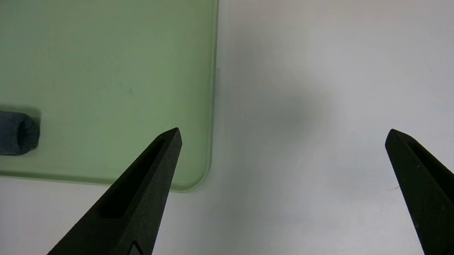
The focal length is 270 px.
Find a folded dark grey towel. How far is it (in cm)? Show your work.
Position in the image: (12, 133)
Opposite edges: (17, 112), (17, 155)
Size in the image = 155 - 112 = 43 px
True size ≈ 5.2 cm
Distance from the camera = focal length · true size / size in the image = 270 · 5.2 / 43 = 32.7 cm
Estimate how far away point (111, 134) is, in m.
0.326
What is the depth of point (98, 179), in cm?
32.9
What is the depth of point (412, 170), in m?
0.098
